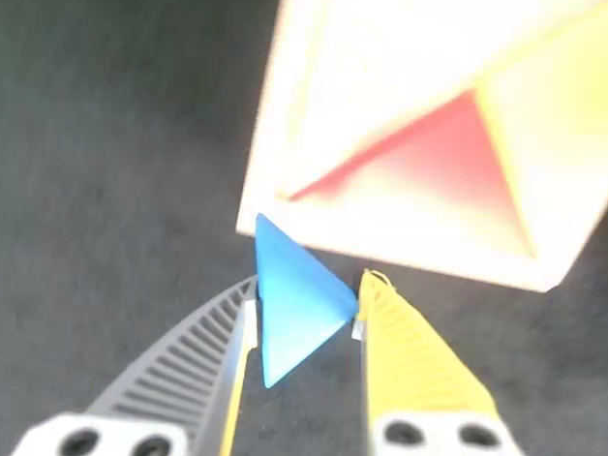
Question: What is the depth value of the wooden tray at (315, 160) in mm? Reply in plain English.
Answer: The wooden tray at (315, 160) sits about 141 millimeters away.

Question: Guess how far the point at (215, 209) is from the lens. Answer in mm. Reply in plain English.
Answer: About 153 millimeters.

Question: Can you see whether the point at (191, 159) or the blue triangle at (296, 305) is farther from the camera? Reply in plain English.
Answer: The point at (191, 159) lies farther out.

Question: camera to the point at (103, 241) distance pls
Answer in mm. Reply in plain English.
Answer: The depth is 157 millimeters.

